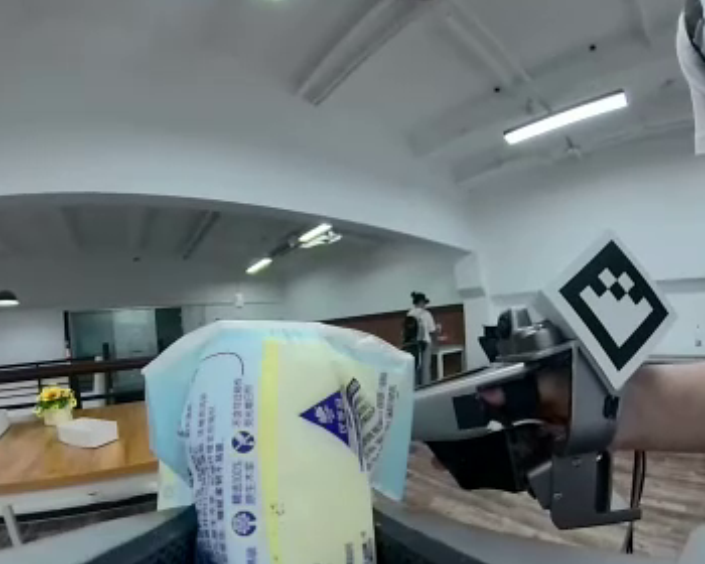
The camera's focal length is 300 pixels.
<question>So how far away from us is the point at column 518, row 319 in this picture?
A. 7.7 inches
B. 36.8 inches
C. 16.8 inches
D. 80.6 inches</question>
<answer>A</answer>
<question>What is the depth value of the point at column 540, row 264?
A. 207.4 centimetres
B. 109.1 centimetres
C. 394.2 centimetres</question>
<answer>C</answer>
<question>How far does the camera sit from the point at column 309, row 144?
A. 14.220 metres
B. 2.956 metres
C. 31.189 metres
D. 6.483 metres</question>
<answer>B</answer>
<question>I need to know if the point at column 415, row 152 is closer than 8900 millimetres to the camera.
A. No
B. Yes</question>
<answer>B</answer>
